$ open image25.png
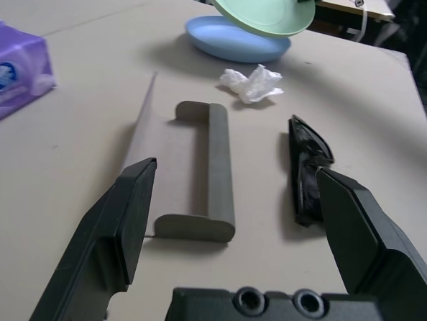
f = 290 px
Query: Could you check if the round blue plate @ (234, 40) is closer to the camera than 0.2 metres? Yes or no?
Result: No
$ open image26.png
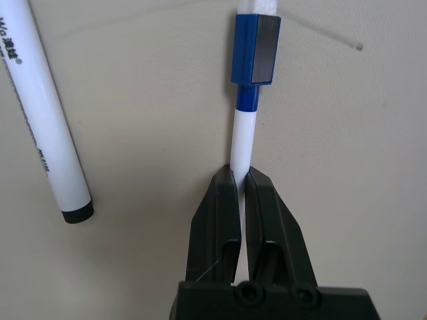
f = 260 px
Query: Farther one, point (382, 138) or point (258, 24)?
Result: Point (382, 138)
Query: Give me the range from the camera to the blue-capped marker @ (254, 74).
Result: 0.095 metres
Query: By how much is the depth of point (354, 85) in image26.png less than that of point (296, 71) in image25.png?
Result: 0.358 metres
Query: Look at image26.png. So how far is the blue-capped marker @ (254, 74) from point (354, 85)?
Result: 0.051 metres
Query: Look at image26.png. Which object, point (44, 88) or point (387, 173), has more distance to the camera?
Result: Point (387, 173)
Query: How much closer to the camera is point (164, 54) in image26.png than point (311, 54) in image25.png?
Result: 0.435 metres
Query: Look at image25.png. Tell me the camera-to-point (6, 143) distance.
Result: 0.255 metres
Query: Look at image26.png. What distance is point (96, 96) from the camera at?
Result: 0.114 metres
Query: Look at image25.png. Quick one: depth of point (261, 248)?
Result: 0.215 metres
